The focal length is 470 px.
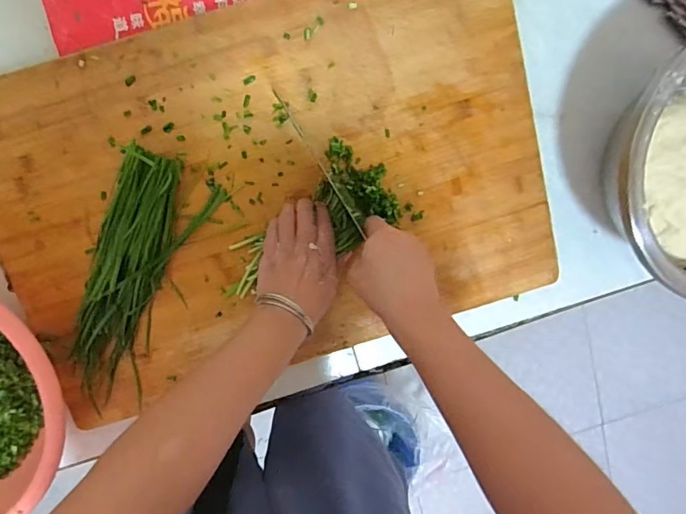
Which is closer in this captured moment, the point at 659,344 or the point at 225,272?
the point at 225,272

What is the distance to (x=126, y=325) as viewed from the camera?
463 mm

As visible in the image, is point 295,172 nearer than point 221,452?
No

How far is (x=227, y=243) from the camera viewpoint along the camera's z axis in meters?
0.479

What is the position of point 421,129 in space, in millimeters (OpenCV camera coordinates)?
(78, -132, 499)

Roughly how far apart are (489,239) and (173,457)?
0.393 m

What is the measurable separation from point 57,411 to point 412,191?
1.359 feet

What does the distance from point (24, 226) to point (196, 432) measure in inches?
11.60

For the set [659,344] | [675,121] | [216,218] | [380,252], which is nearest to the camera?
[380,252]

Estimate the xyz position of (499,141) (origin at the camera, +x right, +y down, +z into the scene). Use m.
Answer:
(0.163, -0.122, 0.520)

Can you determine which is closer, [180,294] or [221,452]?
[221,452]

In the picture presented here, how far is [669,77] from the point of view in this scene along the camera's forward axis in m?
0.452

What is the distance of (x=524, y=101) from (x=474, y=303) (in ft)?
0.727

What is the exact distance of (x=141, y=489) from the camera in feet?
0.887

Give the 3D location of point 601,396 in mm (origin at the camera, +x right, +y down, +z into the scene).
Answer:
(774, 426, 1503)

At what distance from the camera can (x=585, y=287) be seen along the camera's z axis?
602 mm

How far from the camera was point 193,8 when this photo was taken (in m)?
0.453

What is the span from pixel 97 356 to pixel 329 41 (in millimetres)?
400

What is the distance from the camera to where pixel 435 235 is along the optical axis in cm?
52.5

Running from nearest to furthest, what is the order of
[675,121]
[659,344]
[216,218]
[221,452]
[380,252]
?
[221,452], [380,252], [216,218], [675,121], [659,344]

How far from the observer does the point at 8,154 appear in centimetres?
42.4

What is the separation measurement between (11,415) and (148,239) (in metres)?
0.245

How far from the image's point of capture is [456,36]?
1.596ft
